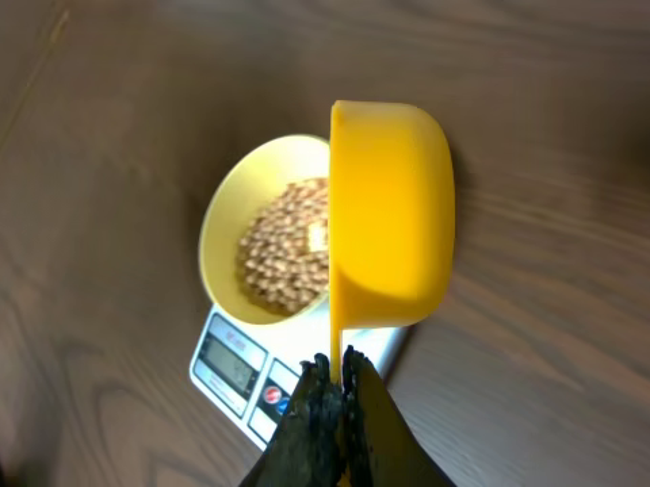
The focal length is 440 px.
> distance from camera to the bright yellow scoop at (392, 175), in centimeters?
It's 9.7 cm away.
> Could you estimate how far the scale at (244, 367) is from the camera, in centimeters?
It's about 32.9 cm away.
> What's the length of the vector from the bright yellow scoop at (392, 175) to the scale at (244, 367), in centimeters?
It comes to 26.8 cm.
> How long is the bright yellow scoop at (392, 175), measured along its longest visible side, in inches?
I'd guess 2.1 in.
